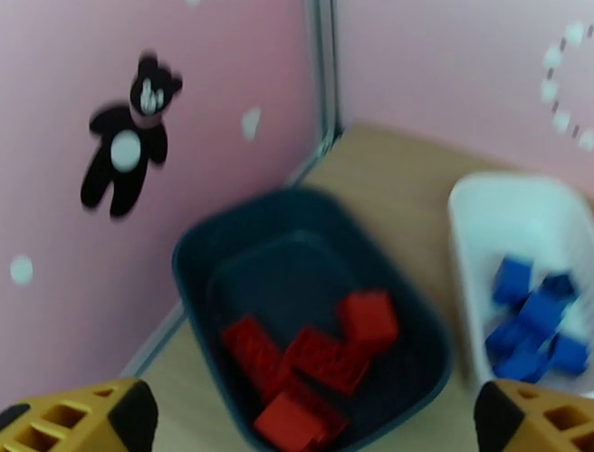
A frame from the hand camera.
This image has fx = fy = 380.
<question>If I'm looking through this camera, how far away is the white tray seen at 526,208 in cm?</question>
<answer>36.7 cm or so.</answer>
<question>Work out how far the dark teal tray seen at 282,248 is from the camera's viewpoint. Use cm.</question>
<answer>It's roughly 40.0 cm from the lens.</answer>
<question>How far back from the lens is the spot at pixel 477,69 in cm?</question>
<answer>Depth: 40.8 cm.</answer>
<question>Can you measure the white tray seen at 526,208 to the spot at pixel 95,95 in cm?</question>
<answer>43.9 cm</answer>
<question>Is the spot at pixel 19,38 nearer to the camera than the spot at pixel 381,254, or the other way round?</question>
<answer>The spot at pixel 19,38, it seems.</answer>
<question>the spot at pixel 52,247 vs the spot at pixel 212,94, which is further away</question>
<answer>The more distant is the spot at pixel 212,94.</answer>
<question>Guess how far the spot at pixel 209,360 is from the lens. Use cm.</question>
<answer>Maybe 25.3 cm.</answer>
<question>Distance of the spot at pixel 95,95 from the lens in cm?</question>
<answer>That's 25.5 cm.</answer>
